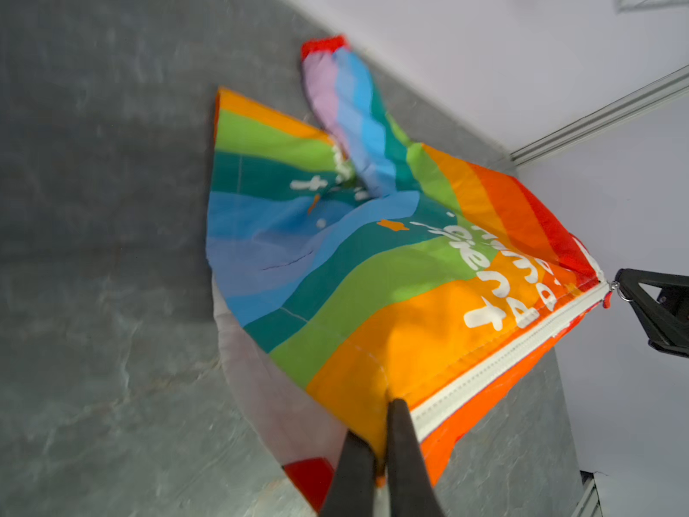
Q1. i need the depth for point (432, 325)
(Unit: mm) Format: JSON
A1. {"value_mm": 119}

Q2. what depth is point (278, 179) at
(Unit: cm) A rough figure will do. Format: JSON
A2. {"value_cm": 28}

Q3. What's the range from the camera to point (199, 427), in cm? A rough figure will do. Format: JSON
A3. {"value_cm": 21}

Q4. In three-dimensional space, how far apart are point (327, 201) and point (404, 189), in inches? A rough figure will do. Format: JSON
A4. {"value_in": 4}

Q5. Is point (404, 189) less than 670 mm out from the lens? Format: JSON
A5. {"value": true}

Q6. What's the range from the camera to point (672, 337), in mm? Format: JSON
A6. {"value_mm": 247}

